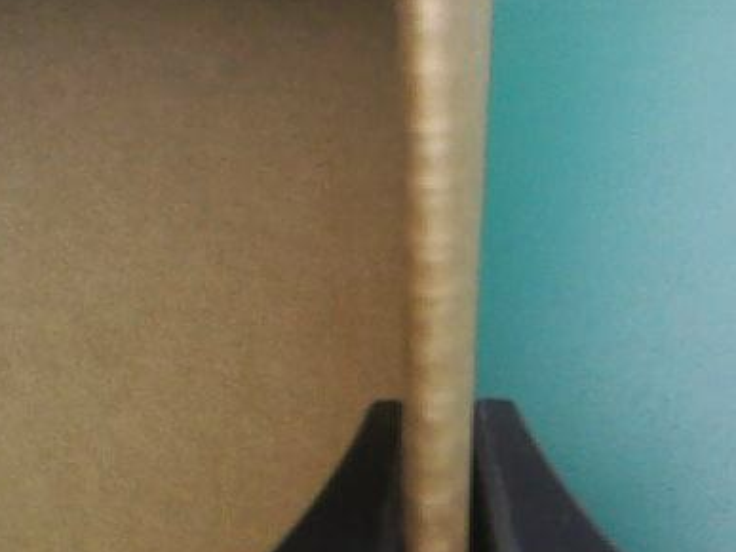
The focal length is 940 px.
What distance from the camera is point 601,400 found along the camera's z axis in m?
0.37

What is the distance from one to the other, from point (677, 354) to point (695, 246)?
0.05 metres

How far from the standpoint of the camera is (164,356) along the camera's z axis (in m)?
0.18

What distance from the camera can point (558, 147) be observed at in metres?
0.43

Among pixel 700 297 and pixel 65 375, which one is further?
pixel 700 297

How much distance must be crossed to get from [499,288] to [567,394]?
0.187ft

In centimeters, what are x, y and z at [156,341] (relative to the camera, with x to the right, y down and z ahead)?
(-4.0, 1.2, 18.5)

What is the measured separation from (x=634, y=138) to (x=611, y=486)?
0.512 feet

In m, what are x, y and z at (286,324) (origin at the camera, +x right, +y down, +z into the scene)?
(-0.015, 0.009, 0.181)

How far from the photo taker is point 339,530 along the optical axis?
0.09 meters

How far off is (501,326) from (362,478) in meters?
0.31

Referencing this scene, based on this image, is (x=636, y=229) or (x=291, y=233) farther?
(x=636, y=229)

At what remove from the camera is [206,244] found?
7.21 inches

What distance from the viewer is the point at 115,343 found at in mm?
187

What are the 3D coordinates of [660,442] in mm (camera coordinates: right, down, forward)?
(112, 64, 357)

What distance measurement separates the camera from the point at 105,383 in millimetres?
187

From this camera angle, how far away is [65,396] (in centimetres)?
18.9

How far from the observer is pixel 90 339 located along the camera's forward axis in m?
0.19

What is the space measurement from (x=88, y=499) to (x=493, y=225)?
10.48 inches

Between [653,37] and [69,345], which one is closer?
[69,345]

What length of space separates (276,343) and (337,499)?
89mm
